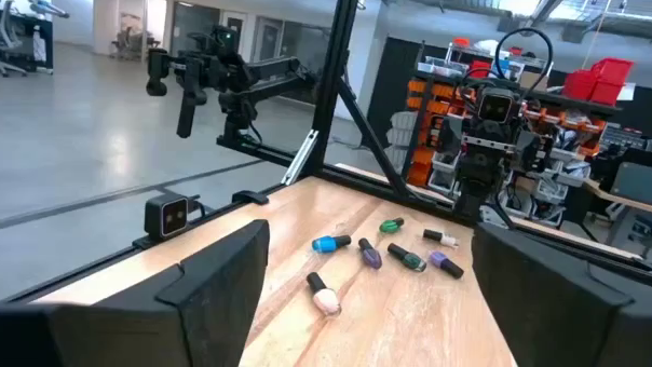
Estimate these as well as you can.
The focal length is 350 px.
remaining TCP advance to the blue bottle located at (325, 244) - 33.1 cm.
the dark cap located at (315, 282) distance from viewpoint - 40.6 cm.
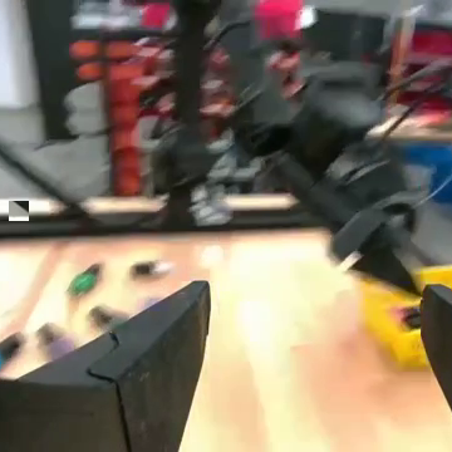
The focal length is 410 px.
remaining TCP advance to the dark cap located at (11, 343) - 23.6 cm.
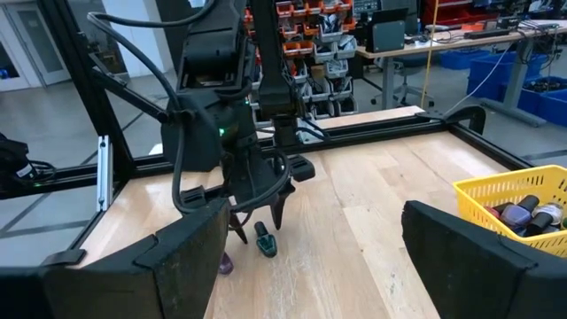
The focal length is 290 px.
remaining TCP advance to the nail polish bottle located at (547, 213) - 20.0 cm.
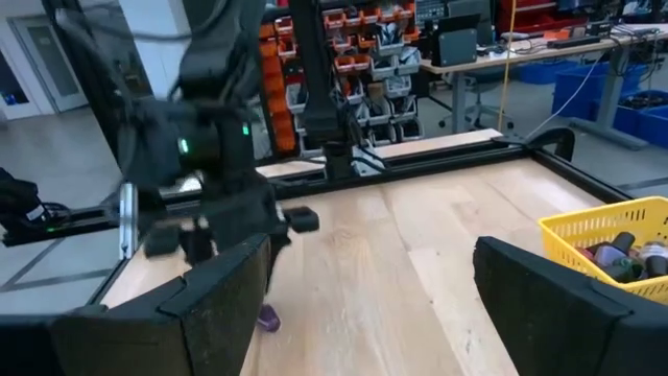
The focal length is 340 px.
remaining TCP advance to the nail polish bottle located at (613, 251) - 20.5 cm.
